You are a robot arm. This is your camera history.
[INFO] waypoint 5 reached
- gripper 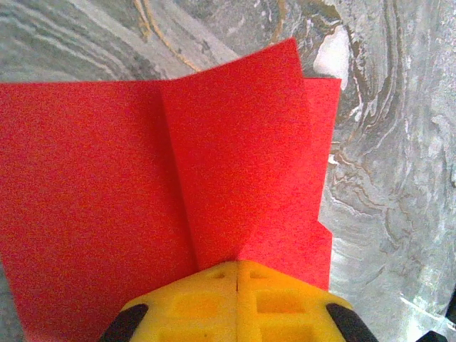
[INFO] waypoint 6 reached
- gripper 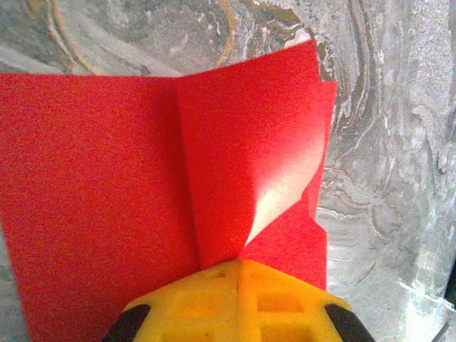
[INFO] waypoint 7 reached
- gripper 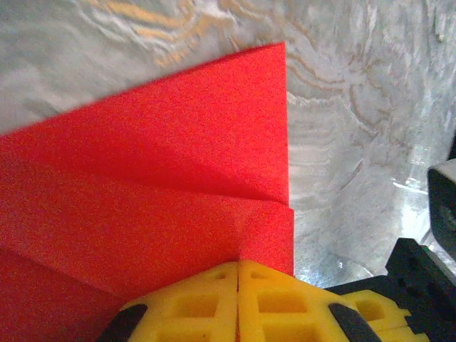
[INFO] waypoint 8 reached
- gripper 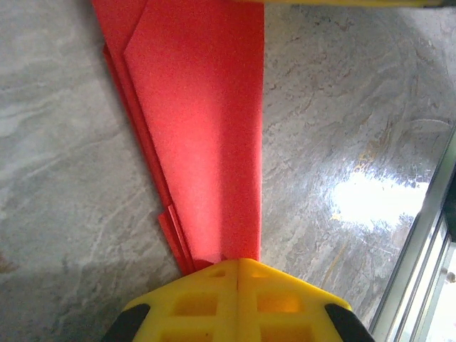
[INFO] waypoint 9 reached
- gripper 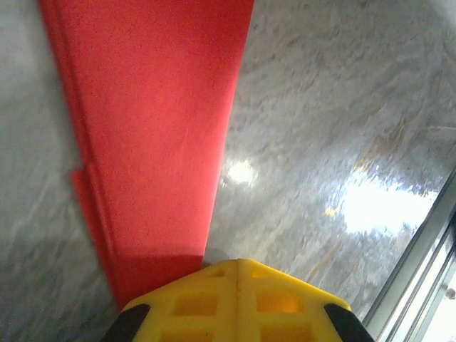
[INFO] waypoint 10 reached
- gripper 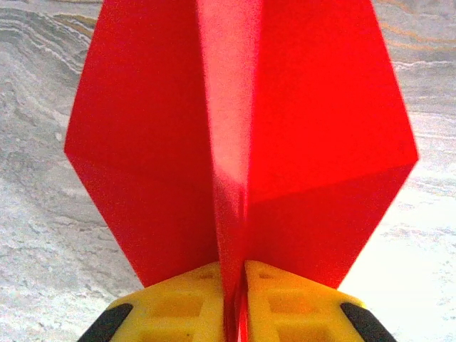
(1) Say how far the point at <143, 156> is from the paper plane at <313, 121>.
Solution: 0.043 m
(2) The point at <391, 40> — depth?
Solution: 0.091 m
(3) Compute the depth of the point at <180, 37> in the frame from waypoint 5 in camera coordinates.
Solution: 0.061 m
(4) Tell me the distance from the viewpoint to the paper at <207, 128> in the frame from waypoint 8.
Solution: 0.080 m
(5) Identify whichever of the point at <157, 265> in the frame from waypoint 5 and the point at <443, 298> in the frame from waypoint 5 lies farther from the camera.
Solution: the point at <443, 298> in the frame from waypoint 5
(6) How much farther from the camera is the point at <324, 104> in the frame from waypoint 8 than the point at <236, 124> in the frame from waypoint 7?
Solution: 0.051 m
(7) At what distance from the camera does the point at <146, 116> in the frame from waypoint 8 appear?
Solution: 0.069 m
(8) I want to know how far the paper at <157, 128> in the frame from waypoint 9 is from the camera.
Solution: 0.071 m
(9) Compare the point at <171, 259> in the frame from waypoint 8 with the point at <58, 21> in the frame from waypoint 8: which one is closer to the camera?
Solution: the point at <58, 21> in the frame from waypoint 8
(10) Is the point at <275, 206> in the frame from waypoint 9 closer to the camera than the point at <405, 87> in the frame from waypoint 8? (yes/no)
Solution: yes
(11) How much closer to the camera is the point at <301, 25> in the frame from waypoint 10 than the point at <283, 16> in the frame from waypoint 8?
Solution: 0.033 m
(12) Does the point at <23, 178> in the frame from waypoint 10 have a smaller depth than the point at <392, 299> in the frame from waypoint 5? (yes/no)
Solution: yes
